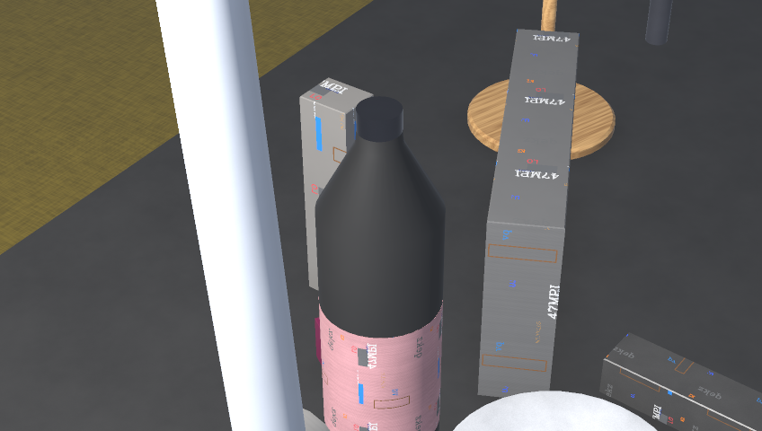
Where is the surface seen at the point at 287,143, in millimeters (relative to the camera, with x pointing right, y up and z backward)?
(-98, 76, -1353)

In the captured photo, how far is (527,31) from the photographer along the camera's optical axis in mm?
1177

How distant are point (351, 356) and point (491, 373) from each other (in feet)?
0.594

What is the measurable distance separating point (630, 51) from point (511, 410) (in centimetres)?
63.2

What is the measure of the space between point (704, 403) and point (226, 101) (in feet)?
1.667

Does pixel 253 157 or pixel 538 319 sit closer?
pixel 253 157

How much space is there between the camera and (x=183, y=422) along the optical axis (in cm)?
102.5

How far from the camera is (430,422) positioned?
0.947 metres

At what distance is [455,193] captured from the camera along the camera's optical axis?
127.7 centimetres

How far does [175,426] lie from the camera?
1.021 metres

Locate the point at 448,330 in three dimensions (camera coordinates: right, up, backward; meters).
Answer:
(0.059, -0.100, -1.111)

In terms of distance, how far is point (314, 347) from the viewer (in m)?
1.095

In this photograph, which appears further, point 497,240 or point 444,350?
point 444,350

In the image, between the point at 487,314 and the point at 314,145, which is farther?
the point at 314,145

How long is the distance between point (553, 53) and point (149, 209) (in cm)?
42.1

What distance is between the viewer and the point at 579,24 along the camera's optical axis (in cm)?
156.2

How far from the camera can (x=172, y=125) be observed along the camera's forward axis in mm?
2536
